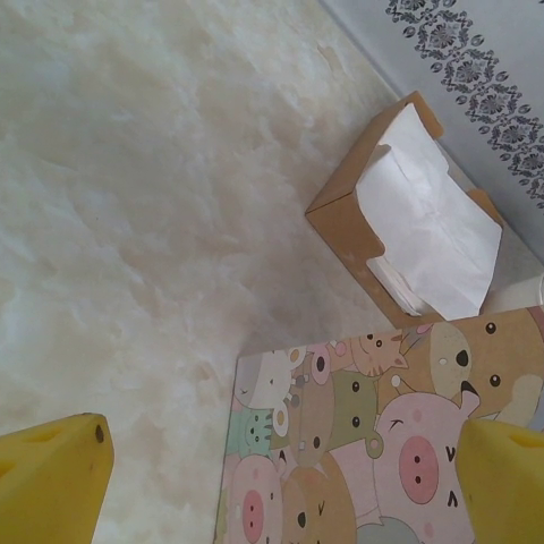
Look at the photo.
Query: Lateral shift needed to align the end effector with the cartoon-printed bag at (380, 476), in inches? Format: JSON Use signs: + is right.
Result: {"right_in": 1.7}
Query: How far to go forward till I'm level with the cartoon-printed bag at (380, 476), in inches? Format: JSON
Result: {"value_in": 2.9}
